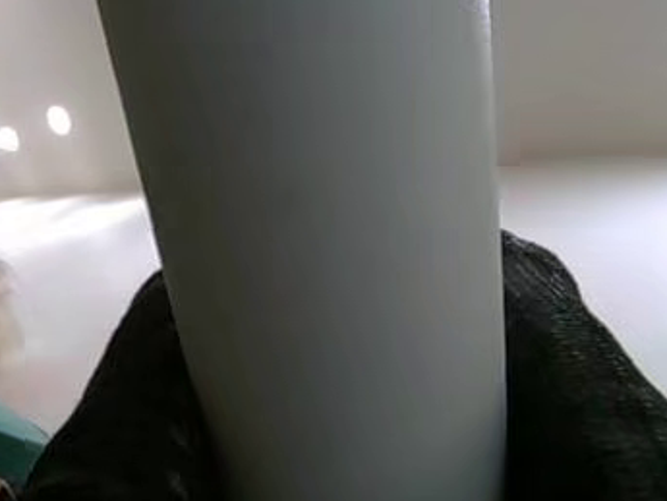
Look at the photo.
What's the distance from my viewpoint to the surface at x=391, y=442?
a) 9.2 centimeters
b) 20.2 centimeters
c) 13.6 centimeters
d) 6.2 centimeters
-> d)
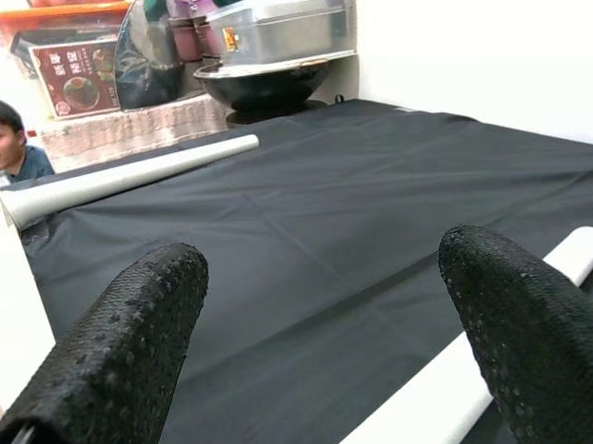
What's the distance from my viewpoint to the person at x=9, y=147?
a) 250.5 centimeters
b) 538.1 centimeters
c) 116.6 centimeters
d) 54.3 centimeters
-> c)
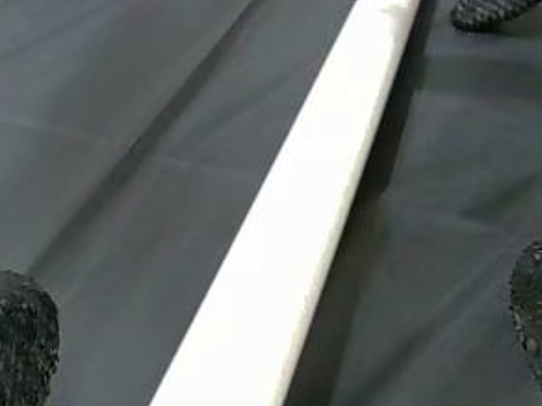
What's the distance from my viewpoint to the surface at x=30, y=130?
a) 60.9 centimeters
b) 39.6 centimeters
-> b)
